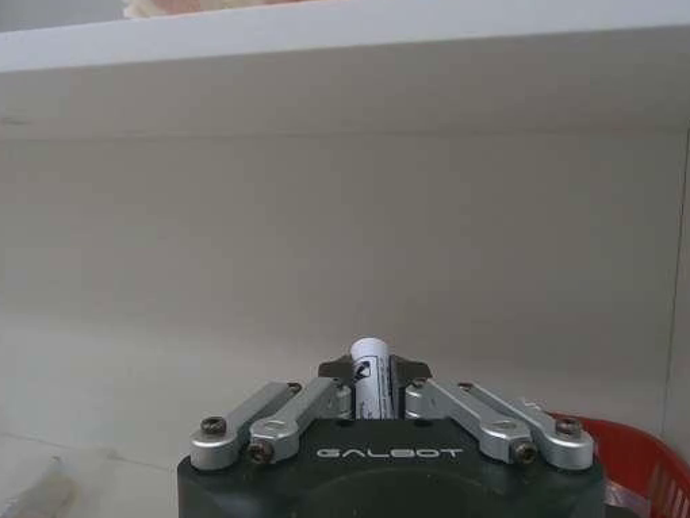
Q1. Would you say the red basket seen at 677,506 sits under 200 mm away from the camera? True or false?
A1. False

Q2. Which object, point 157,373 or point 678,396, has more distance to the camera?
A2. Point 157,373

Q3. how far the red basket seen at 677,506 from point 157,373
Answer in mm.
A3. 434 mm

Q4. distance from camera to point 321,203 in mm?
A4. 445 mm

Q5. Determine whether point 282,173 is positioned farther from the camera than point 558,61. True or false?
A5. True

